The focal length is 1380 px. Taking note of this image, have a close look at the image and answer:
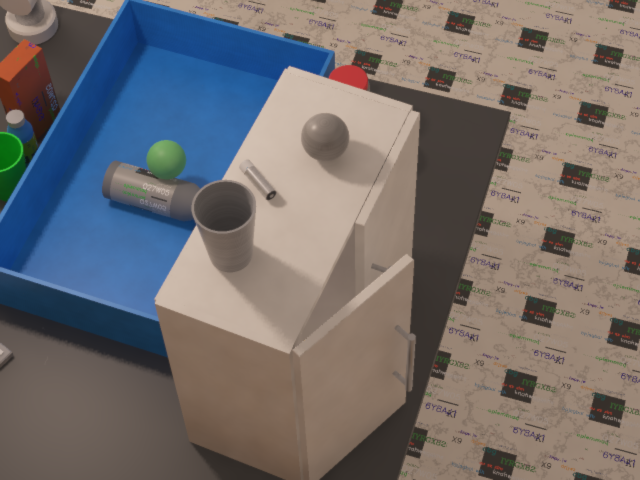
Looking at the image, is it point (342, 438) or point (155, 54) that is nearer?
point (342, 438)

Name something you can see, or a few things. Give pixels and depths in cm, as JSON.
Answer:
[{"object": "bottle", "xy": [149, 191], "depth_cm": 234.2}, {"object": "battery", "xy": [257, 179], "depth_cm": 187.9}]

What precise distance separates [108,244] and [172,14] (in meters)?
0.445

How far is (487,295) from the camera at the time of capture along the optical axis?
10.671 ft

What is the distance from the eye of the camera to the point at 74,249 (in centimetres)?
235.7

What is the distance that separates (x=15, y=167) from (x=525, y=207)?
57.52 inches

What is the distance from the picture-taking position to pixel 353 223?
6.097ft

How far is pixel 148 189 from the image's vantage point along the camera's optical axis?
2342mm

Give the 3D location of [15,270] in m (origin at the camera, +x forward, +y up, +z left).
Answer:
(2.337, -0.052, 0.514)

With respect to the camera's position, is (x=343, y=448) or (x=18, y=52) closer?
(x=343, y=448)

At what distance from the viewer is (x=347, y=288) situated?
2.048 metres

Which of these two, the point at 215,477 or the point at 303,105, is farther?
the point at 215,477

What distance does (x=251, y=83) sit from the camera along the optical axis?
254.2 cm

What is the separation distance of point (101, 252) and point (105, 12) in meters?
1.559

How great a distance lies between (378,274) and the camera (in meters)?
2.062

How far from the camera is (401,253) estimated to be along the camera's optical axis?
85.98 inches

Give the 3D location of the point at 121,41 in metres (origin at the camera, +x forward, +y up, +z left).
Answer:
(2.524, 0.362, 0.362)

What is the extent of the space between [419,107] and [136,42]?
1.797ft
